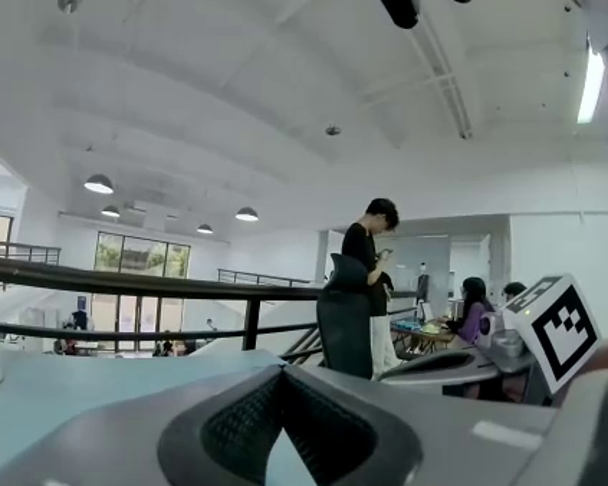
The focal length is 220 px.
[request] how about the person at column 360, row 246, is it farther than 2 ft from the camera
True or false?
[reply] true
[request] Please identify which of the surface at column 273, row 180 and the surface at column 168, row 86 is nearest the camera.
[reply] the surface at column 168, row 86
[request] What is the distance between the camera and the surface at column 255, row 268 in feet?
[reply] approx. 20.3 ft
